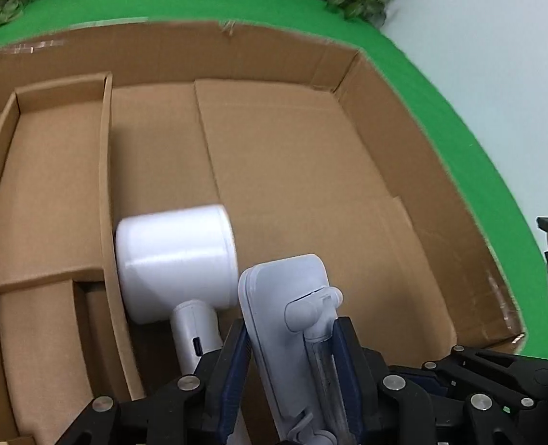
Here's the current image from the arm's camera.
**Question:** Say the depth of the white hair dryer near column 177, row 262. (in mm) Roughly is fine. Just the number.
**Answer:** 128

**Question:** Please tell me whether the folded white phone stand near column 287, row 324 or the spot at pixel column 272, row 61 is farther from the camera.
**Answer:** spot at pixel column 272, row 61

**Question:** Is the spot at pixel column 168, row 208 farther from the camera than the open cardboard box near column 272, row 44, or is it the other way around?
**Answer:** open cardboard box near column 272, row 44

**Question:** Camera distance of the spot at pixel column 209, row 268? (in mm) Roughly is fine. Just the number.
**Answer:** 132

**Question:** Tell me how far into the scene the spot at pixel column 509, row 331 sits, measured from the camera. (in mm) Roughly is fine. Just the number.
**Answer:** 167

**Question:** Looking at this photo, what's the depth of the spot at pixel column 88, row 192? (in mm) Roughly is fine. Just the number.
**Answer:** 137

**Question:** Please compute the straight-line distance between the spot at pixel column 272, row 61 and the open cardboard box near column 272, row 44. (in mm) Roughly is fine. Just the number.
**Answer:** 21

